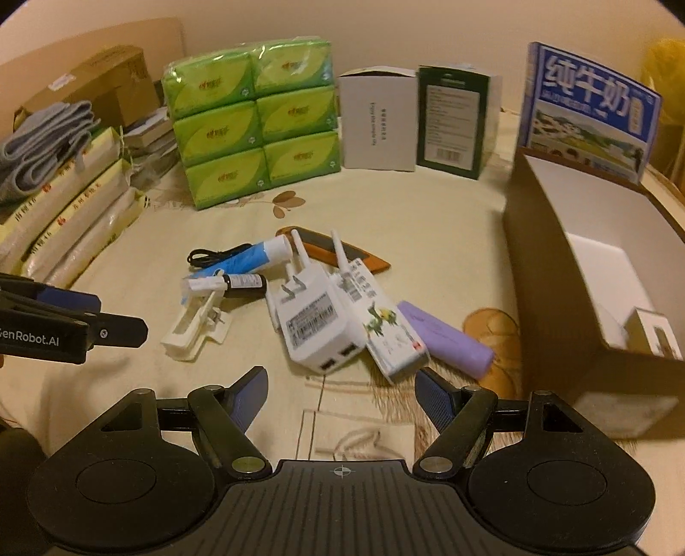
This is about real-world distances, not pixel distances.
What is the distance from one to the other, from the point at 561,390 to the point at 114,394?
14.71 inches

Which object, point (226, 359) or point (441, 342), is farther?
point (226, 359)

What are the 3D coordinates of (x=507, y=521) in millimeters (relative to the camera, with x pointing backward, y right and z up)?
(-38, 28, -38)

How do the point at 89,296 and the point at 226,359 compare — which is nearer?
the point at 89,296

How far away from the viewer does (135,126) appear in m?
0.559

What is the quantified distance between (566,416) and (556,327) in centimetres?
15.7

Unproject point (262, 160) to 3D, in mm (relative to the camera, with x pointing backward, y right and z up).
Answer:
(-479, -131, 223)

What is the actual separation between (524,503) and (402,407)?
20.1 centimetres

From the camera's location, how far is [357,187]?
19.82 inches

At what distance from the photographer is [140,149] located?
1.809 feet

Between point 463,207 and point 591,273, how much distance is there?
8.58 inches

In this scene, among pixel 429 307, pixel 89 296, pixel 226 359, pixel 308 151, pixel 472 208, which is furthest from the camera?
pixel 308 151

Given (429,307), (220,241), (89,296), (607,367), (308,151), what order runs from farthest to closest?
(308,151), (220,241), (429,307), (89,296), (607,367)

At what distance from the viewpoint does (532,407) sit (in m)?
0.075

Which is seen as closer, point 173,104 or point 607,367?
point 607,367

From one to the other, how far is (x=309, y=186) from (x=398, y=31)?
2.869ft

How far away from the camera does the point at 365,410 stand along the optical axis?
236 mm

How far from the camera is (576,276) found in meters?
0.170

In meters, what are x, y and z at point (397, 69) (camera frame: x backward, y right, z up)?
(-0.483, 0.103, 0.425)

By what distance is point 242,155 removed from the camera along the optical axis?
0.461m

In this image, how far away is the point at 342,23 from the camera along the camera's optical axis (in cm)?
85.6

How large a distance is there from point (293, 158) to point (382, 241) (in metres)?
0.233

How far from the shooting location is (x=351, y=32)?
0.876m
